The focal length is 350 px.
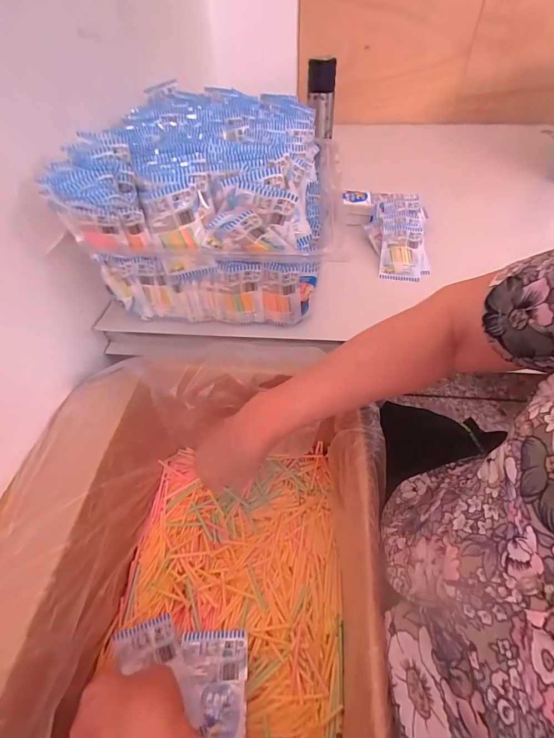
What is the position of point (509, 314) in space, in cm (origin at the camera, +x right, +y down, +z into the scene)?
(16.6, -3.9, 24.9)

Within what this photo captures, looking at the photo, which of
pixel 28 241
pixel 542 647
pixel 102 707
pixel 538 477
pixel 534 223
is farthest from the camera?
pixel 534 223

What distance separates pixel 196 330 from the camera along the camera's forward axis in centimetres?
50.3

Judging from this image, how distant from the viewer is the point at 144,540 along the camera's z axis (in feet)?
1.50

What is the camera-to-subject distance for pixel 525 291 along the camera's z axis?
242mm

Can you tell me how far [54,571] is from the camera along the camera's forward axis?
280 millimetres

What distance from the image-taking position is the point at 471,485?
0.841 ft

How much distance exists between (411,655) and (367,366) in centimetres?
21.1

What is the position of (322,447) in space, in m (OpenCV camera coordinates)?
(0.068, 0.116, 0.518)

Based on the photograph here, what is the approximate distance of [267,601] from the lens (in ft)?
1.36

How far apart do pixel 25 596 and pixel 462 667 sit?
31.0 centimetres

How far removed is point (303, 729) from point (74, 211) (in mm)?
547

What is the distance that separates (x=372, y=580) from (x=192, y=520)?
0.961ft

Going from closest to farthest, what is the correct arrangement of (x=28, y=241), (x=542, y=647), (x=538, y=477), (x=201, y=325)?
(x=542, y=647) < (x=538, y=477) < (x=28, y=241) < (x=201, y=325)

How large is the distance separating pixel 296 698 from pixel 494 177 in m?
1.78

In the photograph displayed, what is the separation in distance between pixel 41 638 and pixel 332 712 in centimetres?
27.3

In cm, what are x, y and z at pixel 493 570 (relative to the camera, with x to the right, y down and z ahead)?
(12.2, 11.4, 19.8)

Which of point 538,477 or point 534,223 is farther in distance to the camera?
point 534,223

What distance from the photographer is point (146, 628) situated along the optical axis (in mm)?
355

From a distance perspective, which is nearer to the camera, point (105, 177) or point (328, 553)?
point (105, 177)

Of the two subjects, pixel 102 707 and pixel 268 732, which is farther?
pixel 268 732

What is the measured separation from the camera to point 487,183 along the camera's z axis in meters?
1.45

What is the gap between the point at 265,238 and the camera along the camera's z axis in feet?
1.27
